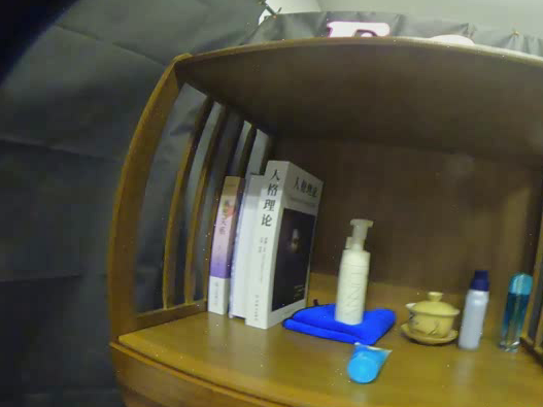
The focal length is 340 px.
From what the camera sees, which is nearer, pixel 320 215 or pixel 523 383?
pixel 523 383

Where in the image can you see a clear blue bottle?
(516,310)

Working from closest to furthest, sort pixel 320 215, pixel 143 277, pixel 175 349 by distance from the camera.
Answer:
pixel 175 349 < pixel 320 215 < pixel 143 277

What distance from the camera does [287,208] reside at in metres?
0.495

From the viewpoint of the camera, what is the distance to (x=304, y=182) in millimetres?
534

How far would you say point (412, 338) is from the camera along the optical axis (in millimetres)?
416

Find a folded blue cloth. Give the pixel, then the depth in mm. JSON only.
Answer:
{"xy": [329, 328], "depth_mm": 435}

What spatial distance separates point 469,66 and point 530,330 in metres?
0.449

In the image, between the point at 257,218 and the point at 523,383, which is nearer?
the point at 523,383

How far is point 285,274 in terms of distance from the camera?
513mm

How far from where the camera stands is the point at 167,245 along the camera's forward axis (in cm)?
45.3

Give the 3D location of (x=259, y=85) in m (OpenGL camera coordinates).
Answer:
(-0.034, 0.180, -0.434)

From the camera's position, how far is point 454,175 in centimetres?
53.1

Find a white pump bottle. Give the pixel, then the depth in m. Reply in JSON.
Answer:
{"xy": [353, 274], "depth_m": 0.477}

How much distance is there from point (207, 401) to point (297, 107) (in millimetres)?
442

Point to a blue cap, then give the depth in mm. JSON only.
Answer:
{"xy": [479, 280], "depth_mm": 389}

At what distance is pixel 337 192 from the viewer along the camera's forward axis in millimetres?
617

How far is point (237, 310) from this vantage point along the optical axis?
494 mm

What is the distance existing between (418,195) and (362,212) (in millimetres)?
107

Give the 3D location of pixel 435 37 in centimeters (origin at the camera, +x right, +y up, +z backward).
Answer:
(53.3, 81.5, -112.3)

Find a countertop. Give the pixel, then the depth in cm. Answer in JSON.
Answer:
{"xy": [250, 354], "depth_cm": 35.4}

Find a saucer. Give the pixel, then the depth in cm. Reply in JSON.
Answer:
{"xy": [430, 340], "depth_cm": 38.8}

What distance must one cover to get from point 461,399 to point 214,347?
282 mm
